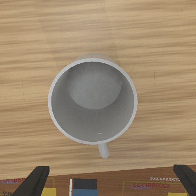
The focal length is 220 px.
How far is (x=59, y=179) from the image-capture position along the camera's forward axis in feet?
1.15

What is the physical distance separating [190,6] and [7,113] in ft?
0.96

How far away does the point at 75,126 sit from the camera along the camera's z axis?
0.24m

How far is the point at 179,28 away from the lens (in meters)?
0.29

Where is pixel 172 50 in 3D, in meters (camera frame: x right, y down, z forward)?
(0.102, -0.065, 0.302)

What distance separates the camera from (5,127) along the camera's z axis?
0.33 m

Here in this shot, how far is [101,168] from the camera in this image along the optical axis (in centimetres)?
34.5

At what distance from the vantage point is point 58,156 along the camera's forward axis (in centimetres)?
34.0

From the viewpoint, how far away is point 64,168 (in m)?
0.34

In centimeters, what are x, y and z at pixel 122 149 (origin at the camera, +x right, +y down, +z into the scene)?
(3.8, 7.9, 33.8)

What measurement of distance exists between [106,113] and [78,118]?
3.9 centimetres

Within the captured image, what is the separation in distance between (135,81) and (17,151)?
20.5cm

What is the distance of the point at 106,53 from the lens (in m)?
0.30

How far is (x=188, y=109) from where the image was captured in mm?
323

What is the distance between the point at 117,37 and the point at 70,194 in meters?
0.25

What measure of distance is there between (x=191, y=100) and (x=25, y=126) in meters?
0.25

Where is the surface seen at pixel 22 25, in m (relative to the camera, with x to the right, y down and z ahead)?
(-0.099, -0.096, 0.294)
